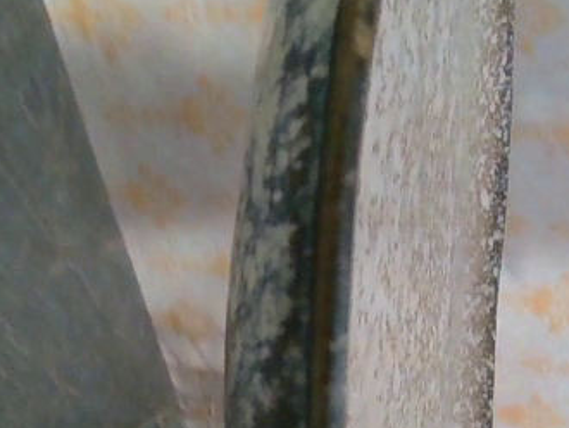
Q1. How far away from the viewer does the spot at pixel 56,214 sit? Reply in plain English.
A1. Roughly 46.7 centimeters.

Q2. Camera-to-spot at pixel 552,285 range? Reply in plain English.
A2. The camera is 48.5 centimeters from the spot at pixel 552,285.

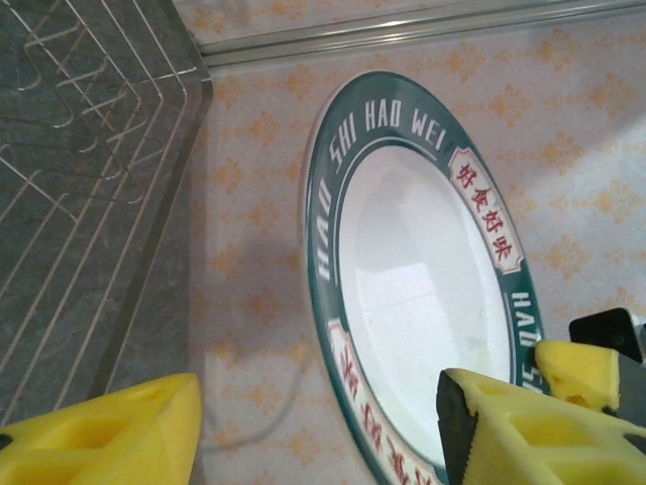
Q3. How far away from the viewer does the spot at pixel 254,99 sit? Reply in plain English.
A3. Roughly 64.9 centimeters.

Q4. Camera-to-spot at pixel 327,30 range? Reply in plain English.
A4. The camera is 59.4 centimeters from the spot at pixel 327,30.

